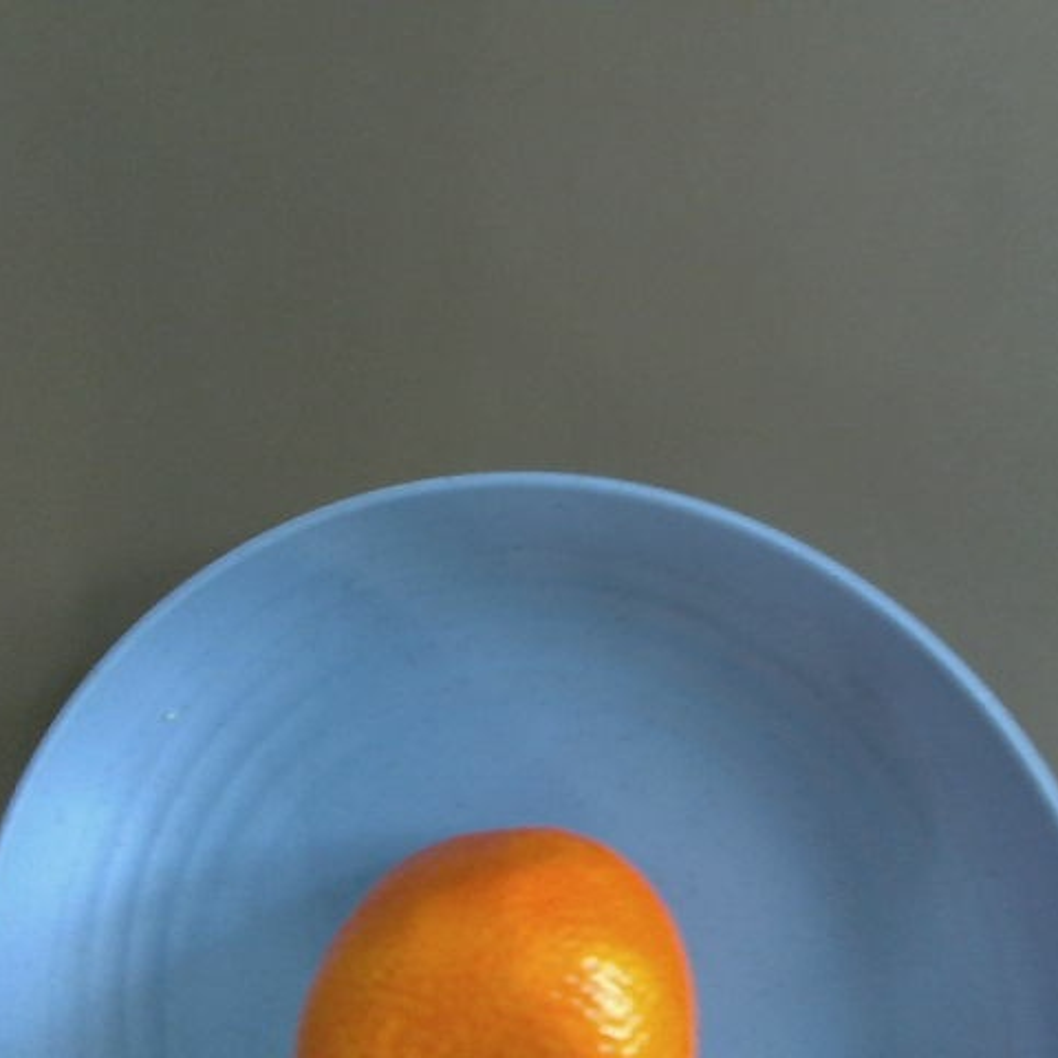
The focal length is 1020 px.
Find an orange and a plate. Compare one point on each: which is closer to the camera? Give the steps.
Orange: pixel (503, 942), depth ≈ 17.9 cm
Plate: pixel (620, 662), depth ≈ 21.1 cm
Depths: 17.9 < 21.1
Closer: orange
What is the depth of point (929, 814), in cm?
19.6
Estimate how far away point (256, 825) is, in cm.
22.1
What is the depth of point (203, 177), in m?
0.238
